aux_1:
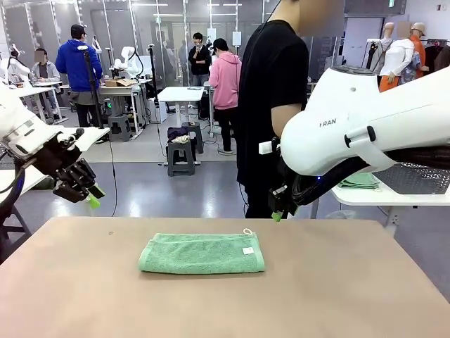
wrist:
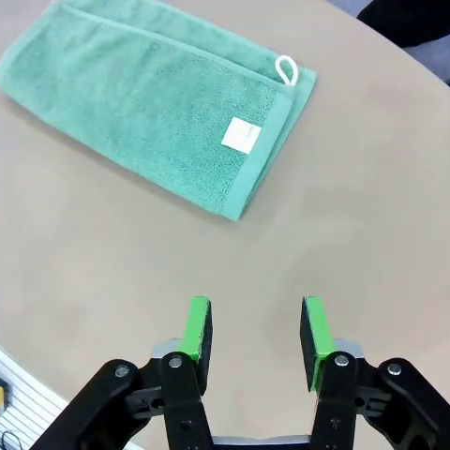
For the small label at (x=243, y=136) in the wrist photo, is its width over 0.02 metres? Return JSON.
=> {"value": true}
